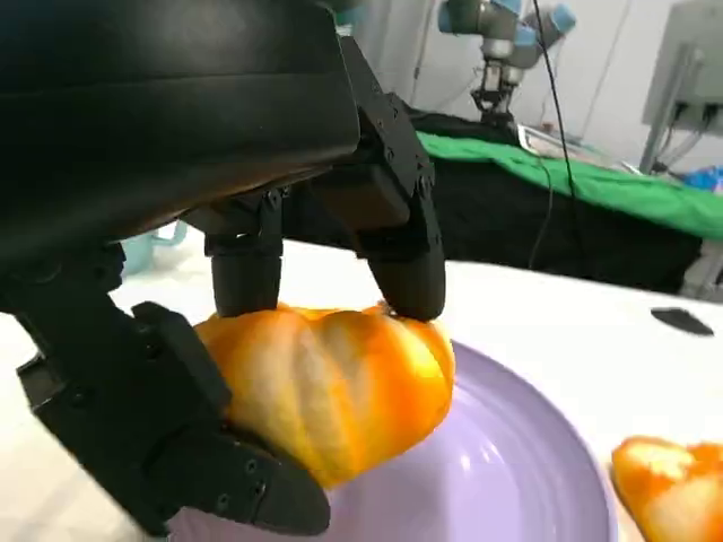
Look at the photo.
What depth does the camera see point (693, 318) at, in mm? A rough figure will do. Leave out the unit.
467

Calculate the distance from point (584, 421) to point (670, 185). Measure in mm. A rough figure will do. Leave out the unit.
667

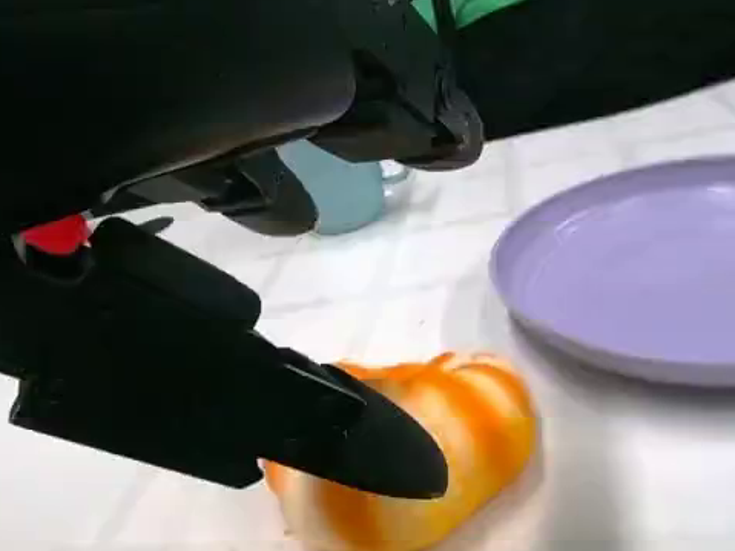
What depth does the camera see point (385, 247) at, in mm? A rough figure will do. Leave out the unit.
445

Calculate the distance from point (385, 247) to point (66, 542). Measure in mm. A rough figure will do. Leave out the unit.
270

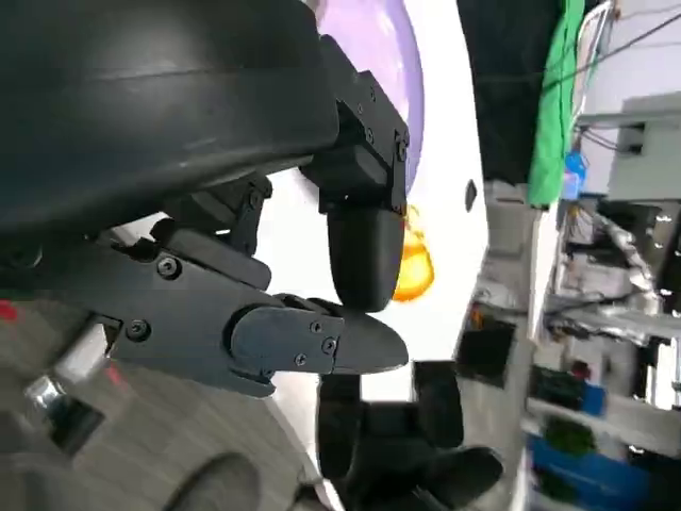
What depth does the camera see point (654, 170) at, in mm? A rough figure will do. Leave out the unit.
1242

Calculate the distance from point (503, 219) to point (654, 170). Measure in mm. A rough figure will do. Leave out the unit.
459

